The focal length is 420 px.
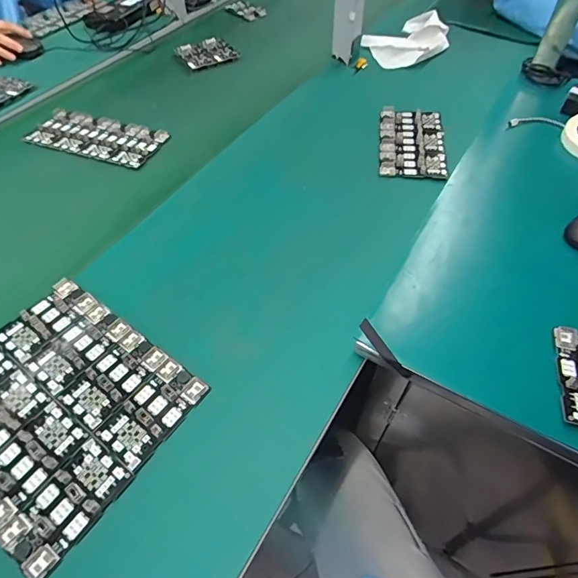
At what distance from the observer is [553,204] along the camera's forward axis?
1.743ft

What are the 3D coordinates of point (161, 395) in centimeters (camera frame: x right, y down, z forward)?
(-12.5, 10.4, 41.0)

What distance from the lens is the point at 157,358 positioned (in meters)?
0.43

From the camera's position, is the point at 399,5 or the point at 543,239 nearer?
the point at 543,239

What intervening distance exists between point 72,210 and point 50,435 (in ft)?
1.19

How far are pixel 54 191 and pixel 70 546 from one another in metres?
0.49

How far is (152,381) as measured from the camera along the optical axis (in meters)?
0.42

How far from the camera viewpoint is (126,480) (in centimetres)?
36.7

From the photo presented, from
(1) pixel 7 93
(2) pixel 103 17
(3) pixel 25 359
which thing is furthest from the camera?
(2) pixel 103 17

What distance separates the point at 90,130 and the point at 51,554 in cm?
61.2

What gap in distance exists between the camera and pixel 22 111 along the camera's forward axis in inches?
28.32

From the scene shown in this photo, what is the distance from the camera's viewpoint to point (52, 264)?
2.005 feet

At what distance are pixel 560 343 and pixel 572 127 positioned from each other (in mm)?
382

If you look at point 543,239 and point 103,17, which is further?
point 103,17

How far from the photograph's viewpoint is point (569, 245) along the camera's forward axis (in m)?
0.48

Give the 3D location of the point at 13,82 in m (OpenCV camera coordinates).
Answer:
(-0.507, -0.380, 0.757)

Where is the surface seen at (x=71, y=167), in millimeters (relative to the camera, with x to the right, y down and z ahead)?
(-335, -187, 636)

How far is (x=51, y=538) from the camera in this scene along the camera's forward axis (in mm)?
341

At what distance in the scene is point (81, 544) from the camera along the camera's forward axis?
0.34 meters

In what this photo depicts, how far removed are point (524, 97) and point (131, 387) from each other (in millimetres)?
766

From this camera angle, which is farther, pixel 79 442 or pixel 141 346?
pixel 141 346

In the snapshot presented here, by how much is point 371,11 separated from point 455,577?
145.8 centimetres

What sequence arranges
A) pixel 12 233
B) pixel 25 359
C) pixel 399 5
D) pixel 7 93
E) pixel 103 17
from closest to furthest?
pixel 25 359 → pixel 12 233 → pixel 7 93 → pixel 103 17 → pixel 399 5
